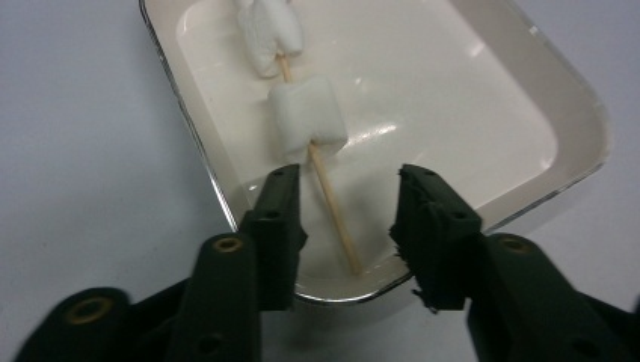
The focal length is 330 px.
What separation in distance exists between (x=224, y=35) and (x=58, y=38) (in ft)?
0.22

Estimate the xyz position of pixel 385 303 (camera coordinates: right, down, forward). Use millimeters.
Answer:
(22, 41, 108)

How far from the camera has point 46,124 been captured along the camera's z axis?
0.12 metres

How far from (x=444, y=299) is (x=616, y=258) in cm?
10.3

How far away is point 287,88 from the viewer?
0.12m

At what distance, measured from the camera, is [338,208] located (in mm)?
118

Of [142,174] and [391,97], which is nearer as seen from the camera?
[142,174]

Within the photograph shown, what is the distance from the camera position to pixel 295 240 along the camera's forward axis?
0.261 ft

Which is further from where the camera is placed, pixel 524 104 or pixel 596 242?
pixel 524 104

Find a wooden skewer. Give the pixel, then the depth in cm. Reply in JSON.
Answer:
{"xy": [332, 201], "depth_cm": 11.6}

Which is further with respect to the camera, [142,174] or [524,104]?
[524,104]

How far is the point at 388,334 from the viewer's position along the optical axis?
0.344 ft

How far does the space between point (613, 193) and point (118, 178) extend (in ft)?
0.64

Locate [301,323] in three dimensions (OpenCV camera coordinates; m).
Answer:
(-0.006, 0.045, 0.103)

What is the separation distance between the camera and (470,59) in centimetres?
15.4

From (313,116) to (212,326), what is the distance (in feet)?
0.28

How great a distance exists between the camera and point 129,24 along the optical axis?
0.14 meters

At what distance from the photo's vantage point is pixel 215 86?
0.431ft
